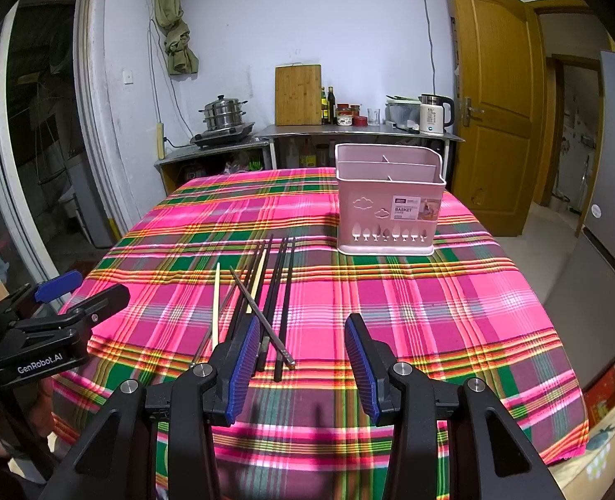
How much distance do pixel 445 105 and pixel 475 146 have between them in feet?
1.150

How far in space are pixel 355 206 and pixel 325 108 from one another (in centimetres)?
150.4

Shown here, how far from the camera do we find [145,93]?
3.609ft

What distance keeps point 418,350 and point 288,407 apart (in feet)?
0.452

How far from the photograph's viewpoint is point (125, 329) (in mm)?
261

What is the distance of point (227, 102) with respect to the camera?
130.8 centimetres

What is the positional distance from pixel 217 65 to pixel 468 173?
1883 mm

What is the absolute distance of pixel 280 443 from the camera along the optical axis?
0.159 m

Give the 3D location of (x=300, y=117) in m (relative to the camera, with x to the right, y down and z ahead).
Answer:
(-0.045, -0.899, 1.565)

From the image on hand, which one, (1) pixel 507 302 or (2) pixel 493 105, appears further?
(2) pixel 493 105

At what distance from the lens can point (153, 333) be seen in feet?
0.846

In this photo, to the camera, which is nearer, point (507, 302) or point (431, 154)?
point (507, 302)

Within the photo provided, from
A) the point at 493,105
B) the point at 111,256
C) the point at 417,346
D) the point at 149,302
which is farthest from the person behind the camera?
the point at 493,105

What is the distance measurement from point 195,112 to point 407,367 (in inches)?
81.30

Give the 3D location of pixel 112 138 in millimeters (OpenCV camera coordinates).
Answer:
(-1031, -608, 966)

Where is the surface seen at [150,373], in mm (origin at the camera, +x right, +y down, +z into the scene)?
(-167, 132, 211)

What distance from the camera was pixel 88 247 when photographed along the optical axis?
5.696 feet

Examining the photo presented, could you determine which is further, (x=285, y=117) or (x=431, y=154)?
(x=285, y=117)

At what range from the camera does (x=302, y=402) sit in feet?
0.626

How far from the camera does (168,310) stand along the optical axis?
291 millimetres

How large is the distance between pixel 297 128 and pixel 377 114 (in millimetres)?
565

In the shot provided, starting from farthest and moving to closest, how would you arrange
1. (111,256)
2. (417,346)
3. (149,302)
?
(111,256) > (149,302) > (417,346)

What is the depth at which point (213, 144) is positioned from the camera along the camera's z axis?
1.339 metres
